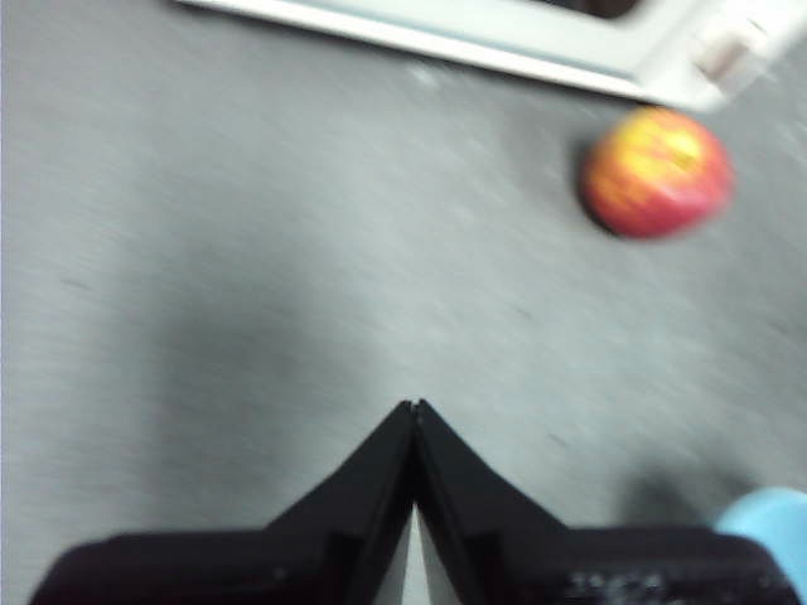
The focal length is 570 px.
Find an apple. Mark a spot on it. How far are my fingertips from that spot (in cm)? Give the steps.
Where the fingertips would meet: at (412, 418), depth: about 13.3 cm
Apple: at (656, 172), depth: about 32.2 cm
Ahead = object depth - fingertip depth = 32.2 - 13.3 = 18.9 cm
Right of the fingertips: about 13.6 cm
Down from the fingertips: about -10.0 cm
Straight-line distance = sqrt(ahead^2 + right^2 + down^2) = sqrt(18.9^2 + 13.6^2 + (-10.0)^2) = 25.3 cm
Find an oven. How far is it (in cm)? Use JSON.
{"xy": [530, 44], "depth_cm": 35.0}
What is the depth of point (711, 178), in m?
0.32
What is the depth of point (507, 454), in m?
0.28
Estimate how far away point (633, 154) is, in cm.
32.7
